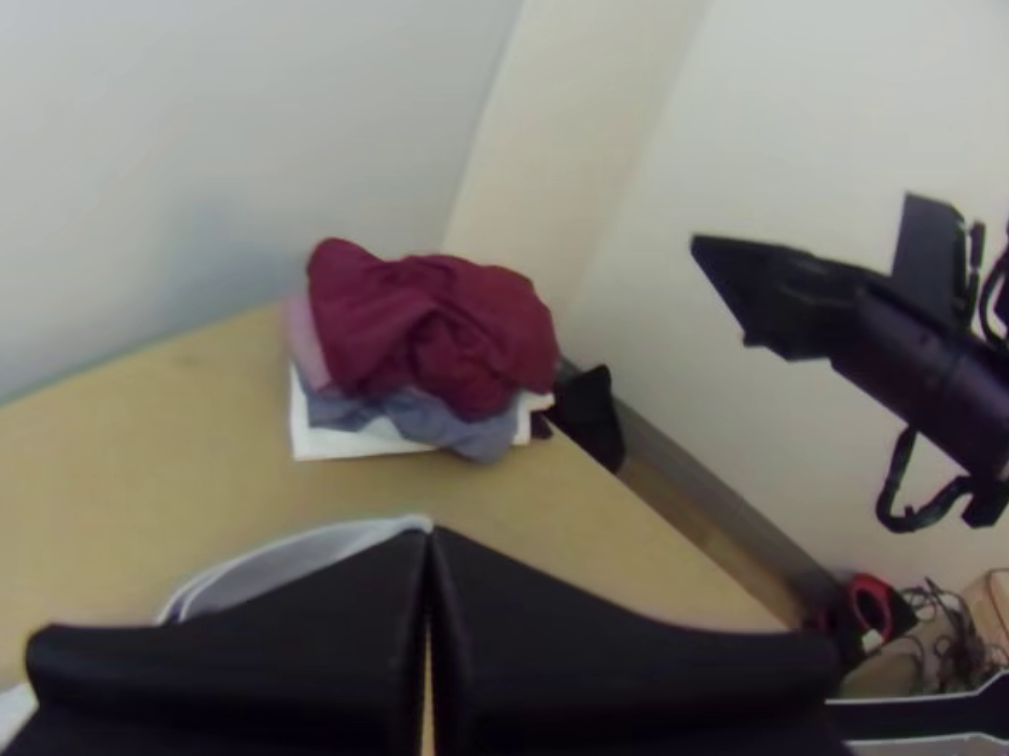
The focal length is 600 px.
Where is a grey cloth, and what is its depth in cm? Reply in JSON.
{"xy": [425, 420], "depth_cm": 57.0}
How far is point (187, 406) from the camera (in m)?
0.58
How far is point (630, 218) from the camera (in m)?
1.80
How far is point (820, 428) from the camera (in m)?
1.62
